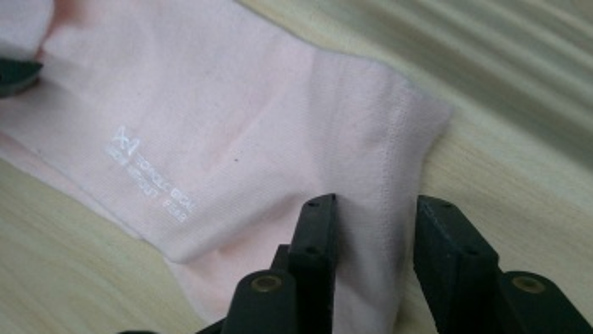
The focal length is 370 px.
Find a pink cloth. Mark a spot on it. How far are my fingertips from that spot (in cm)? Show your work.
Where the fingertips would meet: pixel (374, 224), depth ≈ 11.2 cm
Pink cloth: pixel (192, 121), depth ≈ 13.0 cm
Ahead = object depth - fingertip depth = 13.0 - 11.2 = 1.8 cm
Right of the fingertips ≈ -6.3 cm
Down from the fingertips ≈ -3.5 cm
Straight-line distance = sqrt(ahead^2 + right^2 + down^2) = sqrt(1.8^2 + (-6.3)^2 + (-3.5)^2) = 7.4 cm
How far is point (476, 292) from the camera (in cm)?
7.2
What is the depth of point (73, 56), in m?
0.136
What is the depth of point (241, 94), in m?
0.127
